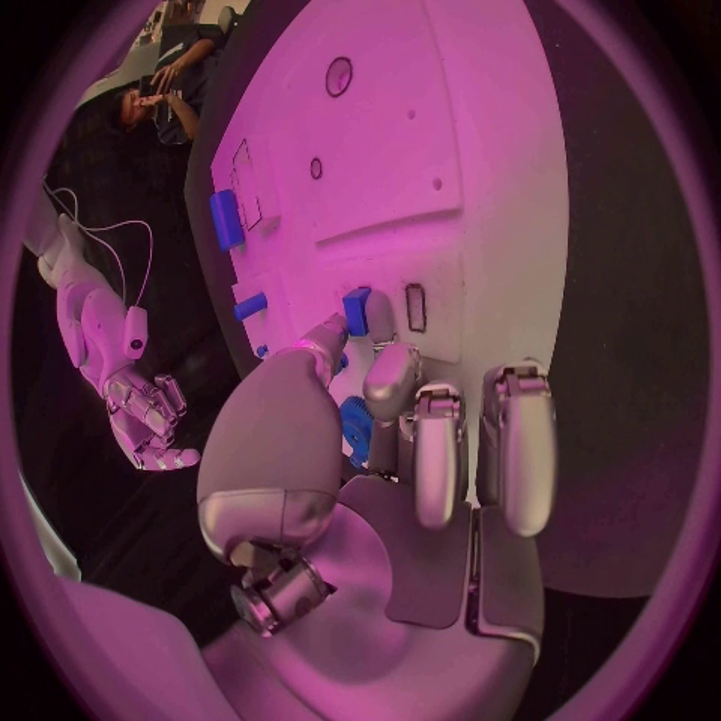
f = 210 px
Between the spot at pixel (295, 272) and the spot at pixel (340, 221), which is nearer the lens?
Should be the spot at pixel (340, 221).
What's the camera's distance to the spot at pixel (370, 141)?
Roughly 3.5 inches.
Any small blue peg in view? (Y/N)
Y
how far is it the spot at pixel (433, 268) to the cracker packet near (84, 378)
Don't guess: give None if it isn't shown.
None
